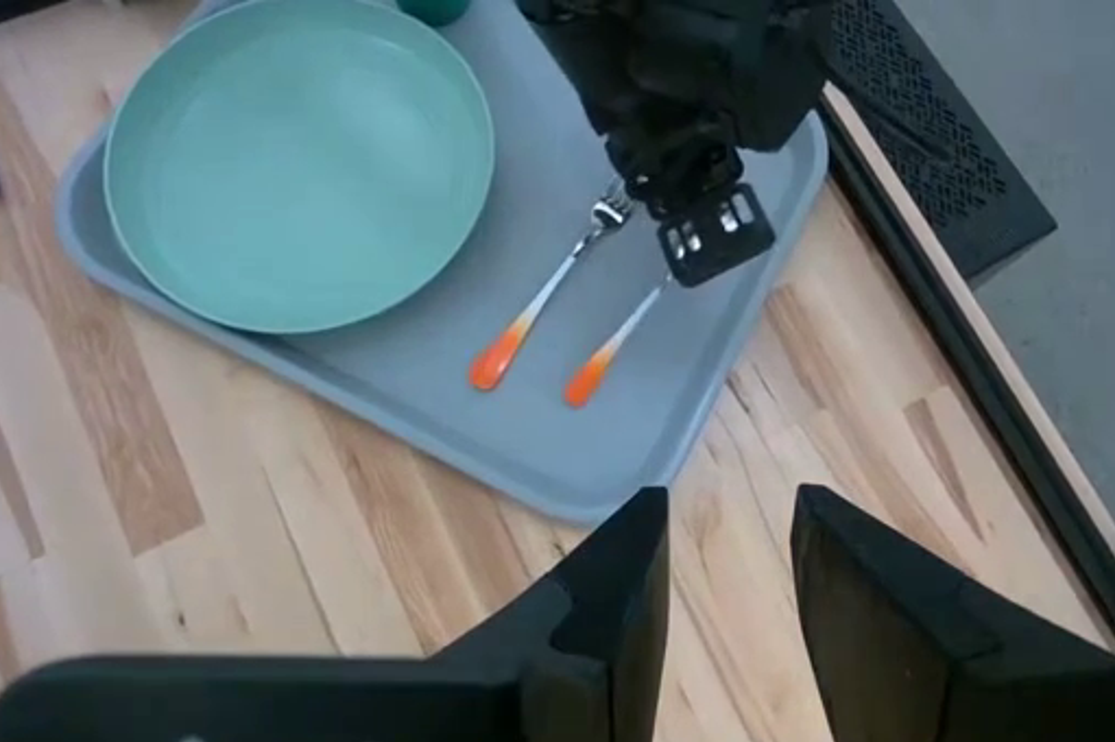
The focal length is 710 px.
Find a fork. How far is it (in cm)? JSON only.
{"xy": [609, 210], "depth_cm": 51.2}
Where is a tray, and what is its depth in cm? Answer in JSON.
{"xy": [561, 457], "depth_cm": 47.0}
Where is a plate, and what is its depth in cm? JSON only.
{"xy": [300, 160], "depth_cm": 50.5}
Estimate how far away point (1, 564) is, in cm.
43.2
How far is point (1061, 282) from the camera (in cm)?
150.7
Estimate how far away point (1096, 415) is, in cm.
143.7
